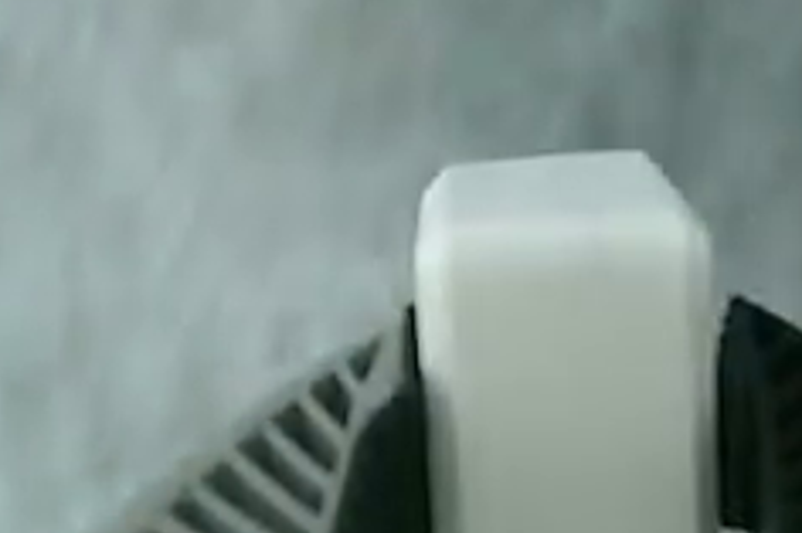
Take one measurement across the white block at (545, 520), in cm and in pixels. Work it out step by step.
True size: about 2.2 cm
Edge pixels: (432, 522), (717, 518)
Size in the image = sqrt((717 - 432)^2 + (522 - 518)^2) = 285 px
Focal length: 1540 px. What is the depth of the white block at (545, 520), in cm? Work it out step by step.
Distance = focal length * true size / size in the image = 1540 * 2.2 / 285 = 11.9 cm
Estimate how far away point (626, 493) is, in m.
0.11
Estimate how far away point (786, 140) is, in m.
0.16
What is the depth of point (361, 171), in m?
0.18
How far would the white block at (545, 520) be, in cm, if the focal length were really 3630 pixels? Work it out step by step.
Distance = focal length * true size / size in the image = 3630 * 2.2 / 285 = 28.0 cm
